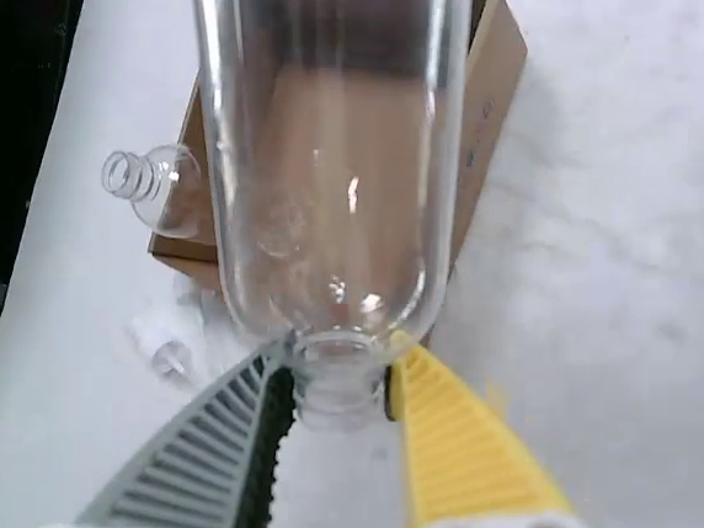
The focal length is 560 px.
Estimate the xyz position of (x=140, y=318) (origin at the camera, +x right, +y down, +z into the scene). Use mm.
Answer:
(-134, 34, 354)

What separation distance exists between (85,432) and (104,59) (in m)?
0.257

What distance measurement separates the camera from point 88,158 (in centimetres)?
39.0

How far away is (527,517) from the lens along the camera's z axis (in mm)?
80

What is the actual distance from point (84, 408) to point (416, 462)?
341 millimetres

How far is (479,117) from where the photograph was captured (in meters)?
0.230

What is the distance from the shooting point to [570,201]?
0.248 m

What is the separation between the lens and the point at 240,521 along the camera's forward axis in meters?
0.084

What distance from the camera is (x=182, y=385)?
0.335 meters

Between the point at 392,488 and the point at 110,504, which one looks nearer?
the point at 110,504

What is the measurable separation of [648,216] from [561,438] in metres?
0.099

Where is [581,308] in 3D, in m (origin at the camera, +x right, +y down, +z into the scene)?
(0.098, 0.019, 0.243)

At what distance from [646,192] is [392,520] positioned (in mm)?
185

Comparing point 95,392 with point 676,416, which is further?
point 95,392

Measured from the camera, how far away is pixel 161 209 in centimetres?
23.8

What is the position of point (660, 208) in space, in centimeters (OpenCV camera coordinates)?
(12.6, -2.3, 23.3)

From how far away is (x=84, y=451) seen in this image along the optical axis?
0.369 metres

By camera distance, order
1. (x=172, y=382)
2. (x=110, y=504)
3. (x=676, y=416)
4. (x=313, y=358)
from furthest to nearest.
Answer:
(x=172, y=382) > (x=676, y=416) > (x=313, y=358) > (x=110, y=504)

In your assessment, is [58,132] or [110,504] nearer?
[110,504]

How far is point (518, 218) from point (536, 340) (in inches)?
2.16

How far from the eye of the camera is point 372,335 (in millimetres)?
124

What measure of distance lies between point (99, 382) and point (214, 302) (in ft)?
0.363

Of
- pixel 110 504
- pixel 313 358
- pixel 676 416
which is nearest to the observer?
pixel 110 504
